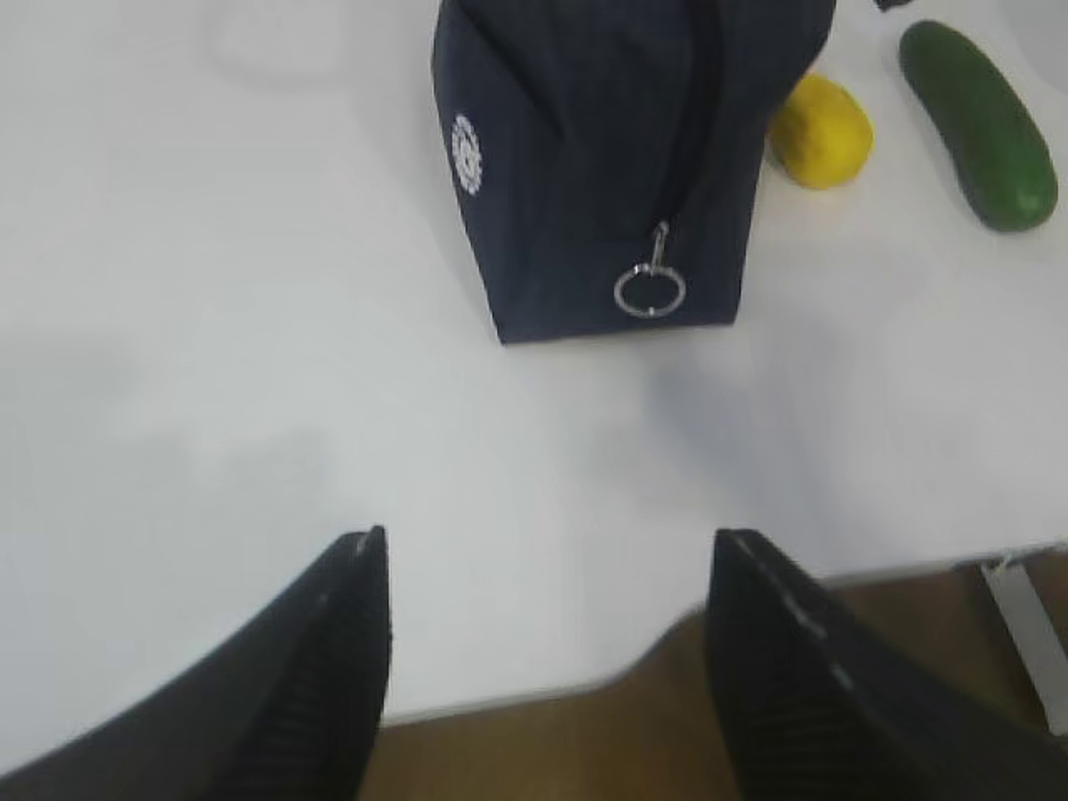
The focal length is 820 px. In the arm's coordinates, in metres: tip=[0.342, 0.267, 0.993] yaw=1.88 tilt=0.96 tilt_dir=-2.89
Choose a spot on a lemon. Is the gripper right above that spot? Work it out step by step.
Lemon: pixel (823, 132)
Going straight down, the gripper lands at: (491, 792)
Offset right in the image ~ 0.153 m
Offset up in the image ~ 0.297 m
Image right, in the arm's axes = (cos(yaw), sin(yaw)) = (cos(1.88), sin(1.88)) = (-0.304, 0.953)
Image up, in the arm's axes = (-sin(yaw), cos(yaw)) = (-0.953, -0.304)
Move = offset right * image right + offset up * image up = 0.153 * (-0.304, 0.953) + 0.297 * (-0.953, -0.304) = (-0.330, 0.056) m
Goal = tip + move = (0.342, 0.267) + (-0.330, 0.056) = (0.012, 0.323) m
Distance to move = sqrt((-0.330)**2 + 0.056**2) = 0.335 m
Lined up (within 0.02 m)? 0.335 >= 0.02, so no
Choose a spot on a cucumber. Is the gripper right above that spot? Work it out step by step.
Cucumber: pixel (978, 122)
Going straight down, the gripper lands at: (491, 792)
Offset right in the image ~ 0.243 m
Offset up in the image ~ 0.320 m
Image right, in the arm's axes = (cos(yaw), sin(yaw)) = (cos(1.88), sin(1.88)) = (-0.304, 0.953)
Image up, in the arm's axes = (-sin(yaw), cos(yaw)) = (-0.953, -0.304)
Move = offset right * image right + offset up * image up = 0.243 * (-0.304, 0.953) + 0.320 * (-0.953, -0.304) = (-0.379, 0.134) m
Goal = tip + move = (0.342, 0.267) + (-0.379, 0.134) = (-0.037, 0.401) m
Distance to move = sqrt((-0.379)**2 + 0.134**2) = 0.402 m
Lined up (within 0.02 m)? 0.402 >= 0.02, so no
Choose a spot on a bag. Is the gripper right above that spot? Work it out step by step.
Bag: pixel (611, 151)
Going straight down, the gripper lands at: (491, 792)
Offset right in the image ~ 0.028 m
Offset up in the image ~ 0.182 m
Image right, in the arm's axes = (cos(yaw), sin(yaw)) = (cos(1.88), sin(1.88)) = (-0.304, 0.953)
Image up, in the arm's axes = (-sin(yaw), cos(yaw)) = (-0.953, -0.304)
Move = offset right * image right + offset up * image up = 0.028 * (-0.304, 0.953) + 0.182 * (-0.953, -0.304) = (-0.182, -0.029) m
Goal = tip + move = (0.342, 0.267) + (-0.182, -0.029) = (0.160, 0.238) m
Distance to move = sqrt((-0.182)**2 + (-0.029)**2) = 0.184 m
Lined up (within 0.02 m)? 0.184 >= 0.02, so no
